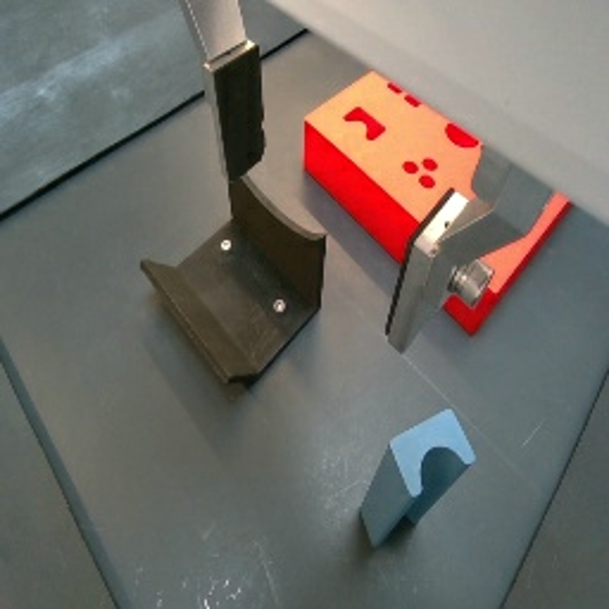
Could you work out the distance between pixel (236, 212) and pixel (36, 372) (centimeters)? Answer in JSON.
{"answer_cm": 20.3}
camera distance: pixel (341, 545) less than pixel (488, 362)? Answer in JSON.
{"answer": true}
Which is farther away in this picture, pixel (236, 212) or pixel (555, 474)? Answer in JSON.
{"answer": "pixel (236, 212)"}
distance camera pixel (96, 550)
(in centimeters) Answer in JSON.
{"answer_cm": 25.3}
What's the depth of pixel (36, 372) in this frame (centimeters)? Answer in JSON.
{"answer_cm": 31.1}
